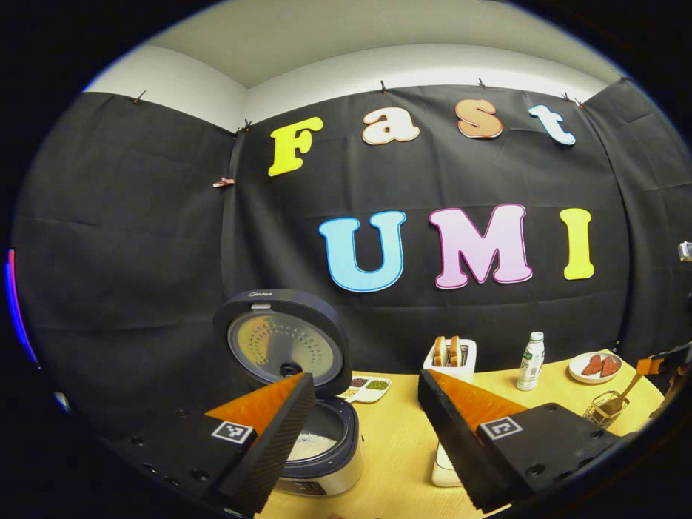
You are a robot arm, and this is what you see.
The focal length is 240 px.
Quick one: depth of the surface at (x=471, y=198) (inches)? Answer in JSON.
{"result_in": 29.3}
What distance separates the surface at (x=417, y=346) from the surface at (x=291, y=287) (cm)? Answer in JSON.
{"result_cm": 57.1}
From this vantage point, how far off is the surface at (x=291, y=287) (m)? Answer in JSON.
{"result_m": 0.968}
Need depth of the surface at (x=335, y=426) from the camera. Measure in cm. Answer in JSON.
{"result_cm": 34.7}
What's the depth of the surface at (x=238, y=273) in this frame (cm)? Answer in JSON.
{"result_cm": 105.9}
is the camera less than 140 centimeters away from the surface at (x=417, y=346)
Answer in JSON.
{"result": true}
